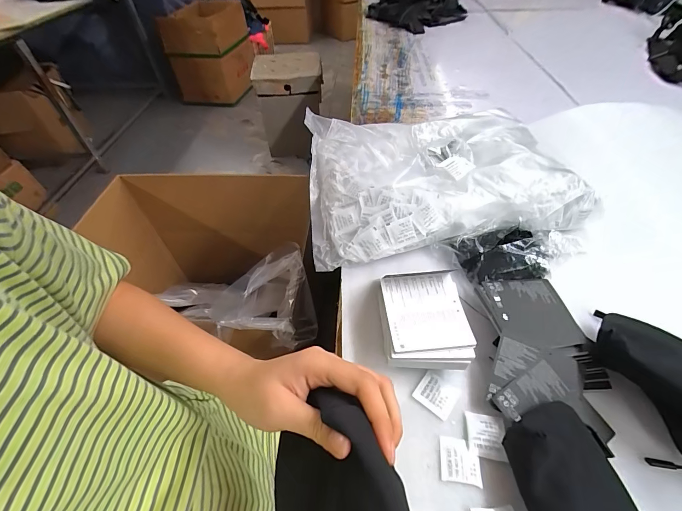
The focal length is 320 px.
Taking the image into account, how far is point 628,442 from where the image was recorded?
0.340m

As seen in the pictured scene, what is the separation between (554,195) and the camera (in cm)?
53.5

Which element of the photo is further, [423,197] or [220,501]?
[423,197]

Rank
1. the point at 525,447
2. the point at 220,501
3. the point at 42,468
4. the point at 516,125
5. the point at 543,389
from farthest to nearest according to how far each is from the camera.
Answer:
the point at 516,125, the point at 543,389, the point at 525,447, the point at 220,501, the point at 42,468

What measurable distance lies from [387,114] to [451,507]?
33.42 inches

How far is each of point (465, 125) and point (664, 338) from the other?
49.0 centimetres

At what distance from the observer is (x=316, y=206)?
568 mm

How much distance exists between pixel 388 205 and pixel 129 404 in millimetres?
390

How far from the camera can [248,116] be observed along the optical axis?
254.1cm

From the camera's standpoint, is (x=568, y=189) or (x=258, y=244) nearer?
(x=568, y=189)

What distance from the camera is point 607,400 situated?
364 mm

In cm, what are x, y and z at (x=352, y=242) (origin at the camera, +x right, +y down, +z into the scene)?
(1.7, -2.0, 49.1)

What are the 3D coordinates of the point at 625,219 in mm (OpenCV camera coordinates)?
(816, -103, 923)

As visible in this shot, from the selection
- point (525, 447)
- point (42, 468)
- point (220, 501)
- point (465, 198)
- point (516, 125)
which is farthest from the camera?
point (516, 125)

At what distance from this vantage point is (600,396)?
1.207 ft

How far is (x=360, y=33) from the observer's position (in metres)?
1.482

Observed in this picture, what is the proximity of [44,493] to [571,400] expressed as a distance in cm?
45.5

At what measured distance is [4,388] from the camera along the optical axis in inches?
6.62

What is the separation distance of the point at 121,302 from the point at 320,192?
36.5 cm

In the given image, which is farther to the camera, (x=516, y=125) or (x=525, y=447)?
(x=516, y=125)

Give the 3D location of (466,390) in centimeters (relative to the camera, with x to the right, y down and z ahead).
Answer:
(14.6, 15.7, 37.3)

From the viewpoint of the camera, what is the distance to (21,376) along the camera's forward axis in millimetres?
176

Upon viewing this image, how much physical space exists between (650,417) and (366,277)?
35.9 centimetres
